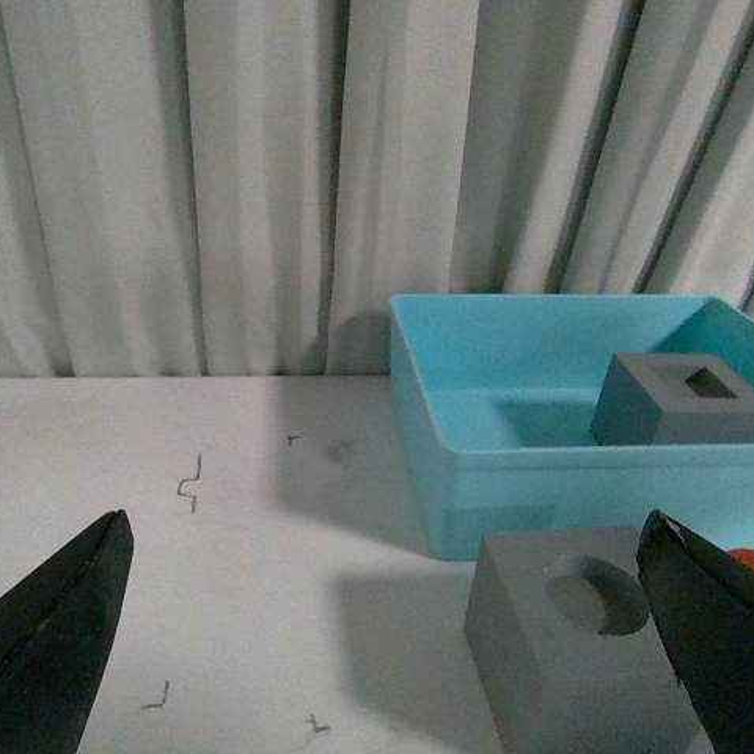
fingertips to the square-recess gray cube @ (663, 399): 43.2 cm.
